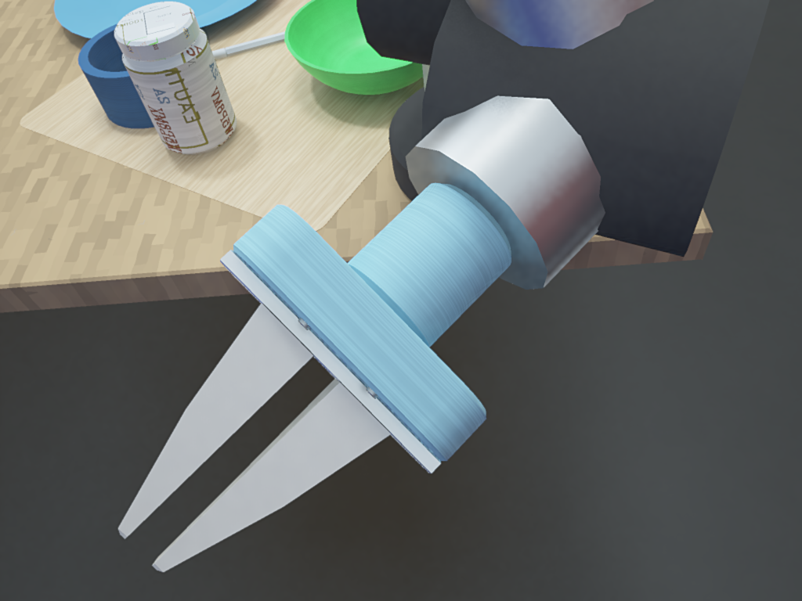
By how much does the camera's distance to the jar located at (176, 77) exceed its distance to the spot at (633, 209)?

That's about 0.214 m.

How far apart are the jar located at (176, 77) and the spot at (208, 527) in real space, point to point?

I'd say 0.336 m.

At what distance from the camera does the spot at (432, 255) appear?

About 0.234 m.

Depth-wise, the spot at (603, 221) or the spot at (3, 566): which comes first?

The closer one is the spot at (603, 221).

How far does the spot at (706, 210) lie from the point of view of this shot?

The camera is 1.323 m from the spot at (706, 210).

